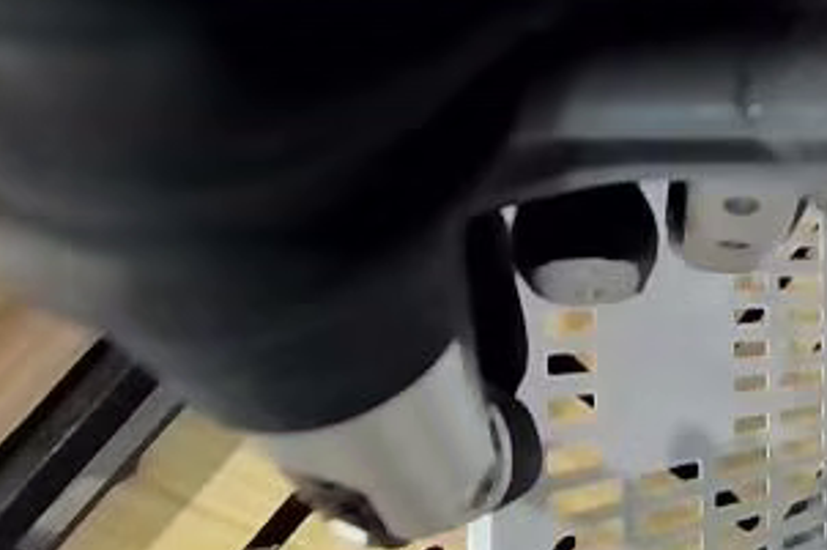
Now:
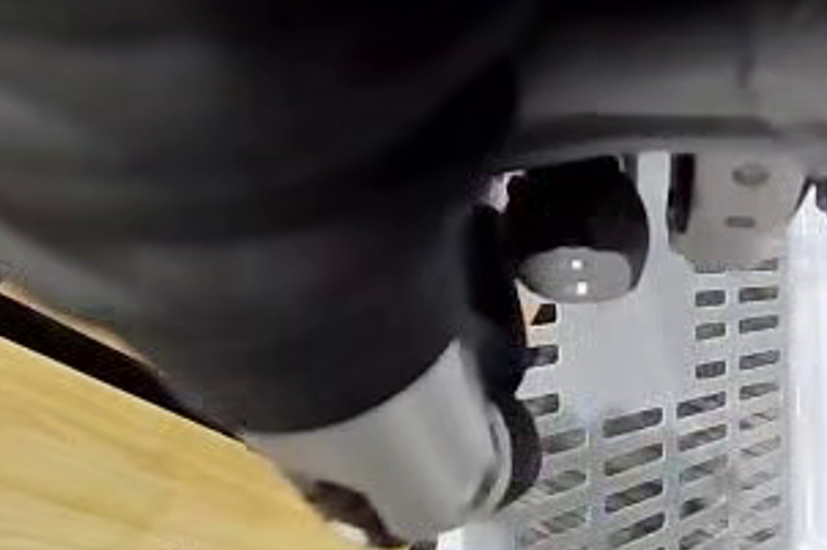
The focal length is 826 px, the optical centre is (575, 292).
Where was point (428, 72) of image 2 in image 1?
on the gripper
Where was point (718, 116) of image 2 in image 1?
on the gripper
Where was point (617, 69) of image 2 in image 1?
moved
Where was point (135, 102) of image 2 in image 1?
on the gripper
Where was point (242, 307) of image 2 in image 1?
on the gripper
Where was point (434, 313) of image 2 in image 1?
on the gripper
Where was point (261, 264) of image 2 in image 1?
on the gripper
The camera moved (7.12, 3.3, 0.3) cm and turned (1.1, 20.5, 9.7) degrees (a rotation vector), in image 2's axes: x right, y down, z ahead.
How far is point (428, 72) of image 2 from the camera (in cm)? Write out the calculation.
In image 1: it moves with the camera, so can't triangulate
Estimated depth: about 5.8 cm
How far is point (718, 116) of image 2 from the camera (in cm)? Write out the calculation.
In image 1: it moves with the camera, so can't triangulate
Estimated depth: about 6.5 cm
